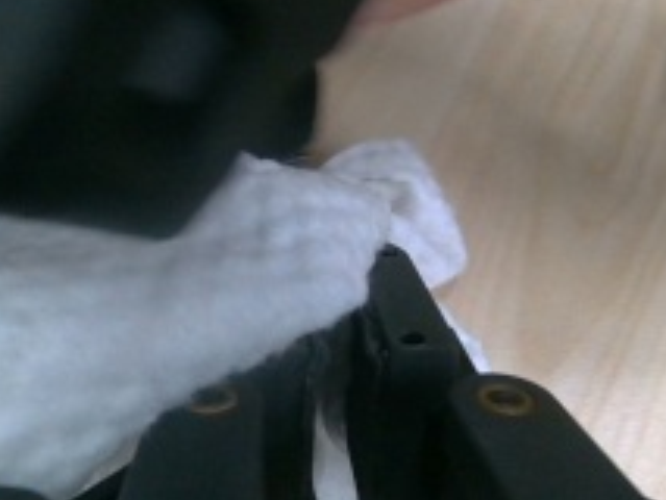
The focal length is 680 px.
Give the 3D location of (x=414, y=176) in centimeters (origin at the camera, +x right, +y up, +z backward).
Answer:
(1.2, 1.1, -10.9)

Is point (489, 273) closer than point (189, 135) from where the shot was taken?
No

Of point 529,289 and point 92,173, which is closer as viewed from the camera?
point 92,173

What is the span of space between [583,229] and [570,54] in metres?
0.048

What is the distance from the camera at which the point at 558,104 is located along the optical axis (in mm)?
163

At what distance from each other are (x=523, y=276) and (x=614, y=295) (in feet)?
0.068

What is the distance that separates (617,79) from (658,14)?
0.032 meters

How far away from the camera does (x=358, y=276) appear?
8.6 cm

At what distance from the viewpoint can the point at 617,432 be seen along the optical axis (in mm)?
132

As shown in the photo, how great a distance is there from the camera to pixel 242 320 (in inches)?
3.01

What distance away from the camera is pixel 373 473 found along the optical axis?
2.91 inches

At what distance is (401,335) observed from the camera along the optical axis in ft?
0.241

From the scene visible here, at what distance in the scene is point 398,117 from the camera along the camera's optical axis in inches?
5.71

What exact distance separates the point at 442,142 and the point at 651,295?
0.053m

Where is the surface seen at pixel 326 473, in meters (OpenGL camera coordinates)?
(-0.001, -0.028, -0.085)

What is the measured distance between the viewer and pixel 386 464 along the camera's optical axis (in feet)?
0.241

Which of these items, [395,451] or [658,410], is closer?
[395,451]
